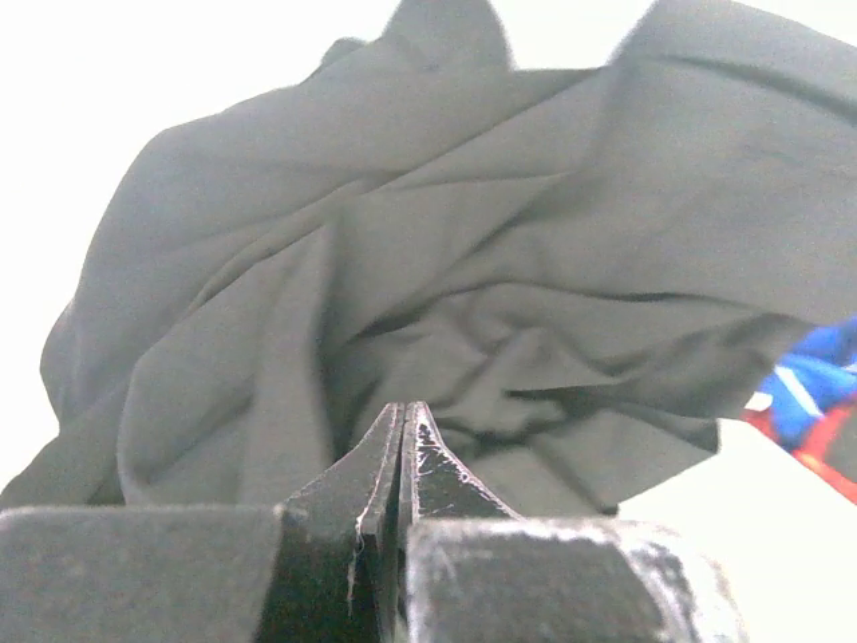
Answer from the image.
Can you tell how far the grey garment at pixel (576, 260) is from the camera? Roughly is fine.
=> Somewhere near 212 mm.
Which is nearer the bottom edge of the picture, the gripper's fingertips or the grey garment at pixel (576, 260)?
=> The gripper's fingertips are closer to the bottom edge than the grey garment at pixel (576, 260).
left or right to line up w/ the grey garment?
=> Pretty sure it's right.
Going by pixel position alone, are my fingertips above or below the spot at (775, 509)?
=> In the 2D image, the fingertips are above the spot at (775, 509).
